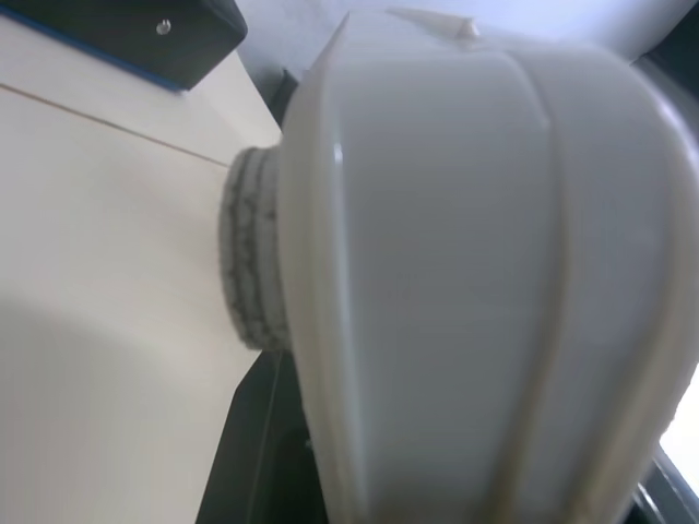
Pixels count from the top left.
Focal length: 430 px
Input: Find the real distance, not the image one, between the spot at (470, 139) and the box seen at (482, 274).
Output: about 1.7 cm
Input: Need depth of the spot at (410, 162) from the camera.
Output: about 5.3 cm
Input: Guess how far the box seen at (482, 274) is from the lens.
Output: about 5.3 cm
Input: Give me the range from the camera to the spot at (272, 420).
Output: about 6.5 cm
